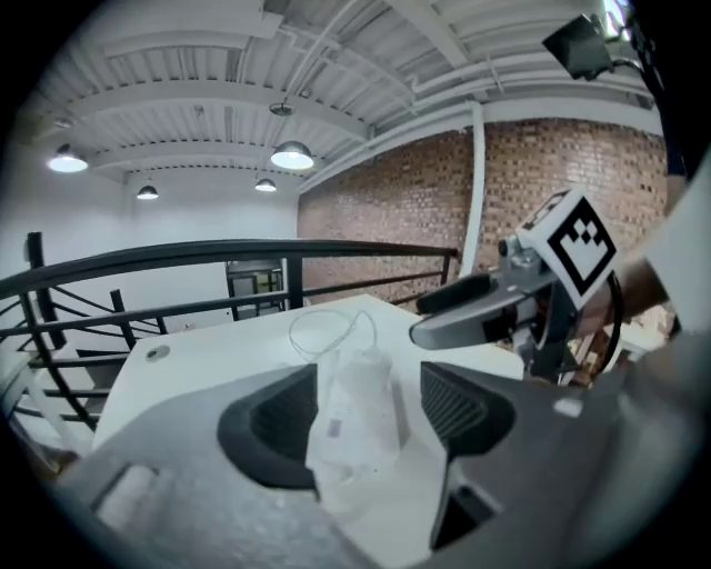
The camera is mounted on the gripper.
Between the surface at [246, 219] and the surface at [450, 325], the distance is 5554 mm.
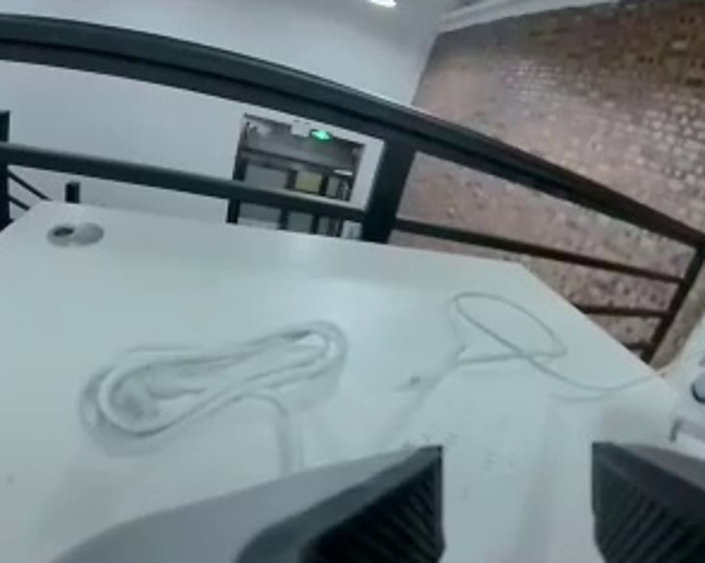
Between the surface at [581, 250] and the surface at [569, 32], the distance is 1829 mm.
